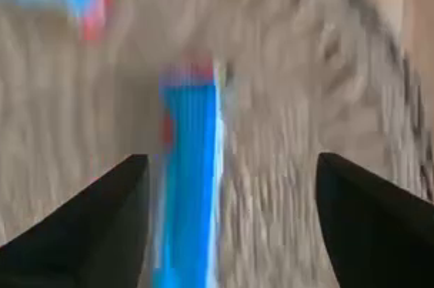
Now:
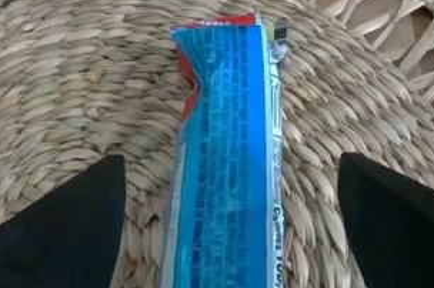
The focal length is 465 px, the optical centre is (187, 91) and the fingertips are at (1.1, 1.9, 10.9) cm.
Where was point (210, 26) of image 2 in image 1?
[182, 85]
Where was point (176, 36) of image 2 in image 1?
[160, 91]
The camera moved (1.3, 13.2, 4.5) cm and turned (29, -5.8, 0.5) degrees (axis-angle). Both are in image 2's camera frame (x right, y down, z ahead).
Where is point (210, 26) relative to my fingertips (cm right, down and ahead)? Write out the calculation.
In image 1: (182, 85)
Lens distortion: small
Without the rotation = (182, 85) rotated by (-29, 5.8, -0.5) degrees = (234, 342)
Disparity in y = 342 - 26 = 316 px
Pixels from centre = 342 - 91 = 251 px
Depth = (focal length * move down - pixels from centre * move ahead) / disparity = (465 * 13.2 - 251 * 4.5) / 316 = (6138 - 1129.5) / 316 = 5008.5 / 316 = 15.8 cm
Right of the camera = (x - centre x) * depth / focal length = (210 - 187) * 15.8 / 465 = 0.8 cm
Down from the camera = (y - centre y) * depth / focal length = (26 - 91) * 15.8 / 465 = -2.2 cm
Offset = (right, down, depth) - fingertips = (0.8, -2.2, 15.8) - (1.1, 1.9, 10.9) = (-0.3, -4.1, 4.9) cm
Between the fingers? no
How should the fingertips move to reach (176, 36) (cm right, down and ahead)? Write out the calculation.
In image 1: (160, 91)
Lens distortion: small
Without the rotation = (160, 91) rotated by (-29, 5.8, -0.5) degrees = (209, 349)
Disparity in y = 349 - 36 = 313 px
Pixels from centre = 349 - 91 = 258 px
Depth = (focal length * move down - pixels from centre * move ahead) / disparity = (465 * 13.2 - 258 * 4.5) / 313 = (6138 - 1161) / 313 = 4977 / 313 = 15.9 cm
Right of the camera = (x - centre x) * depth / focal length = (176 - 187) * 15.9 / 465 = -0.4 cm
Down from the camera = (y - centre y) * depth / focal length = (36 - 91) * 15.9 / 465 = -1.9 cm
Offset = (right, down, depth) - fingertips = (-0.4, -1.9, 15.9) - (1.1, 1.9, 10.9) = (-1.5, -3.8, 5.0) cm
Between the fingers? no
